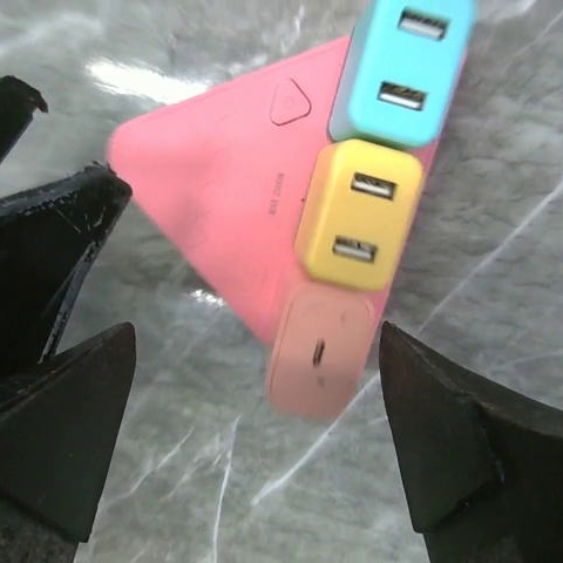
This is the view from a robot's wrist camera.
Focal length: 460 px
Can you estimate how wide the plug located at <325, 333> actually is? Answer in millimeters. 28 mm
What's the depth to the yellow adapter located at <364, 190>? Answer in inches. 5.0 in
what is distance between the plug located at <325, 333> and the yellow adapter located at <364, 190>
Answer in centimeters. 4.3 cm
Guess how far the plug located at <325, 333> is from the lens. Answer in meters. 0.138 m
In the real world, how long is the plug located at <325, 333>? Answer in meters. 0.042 m
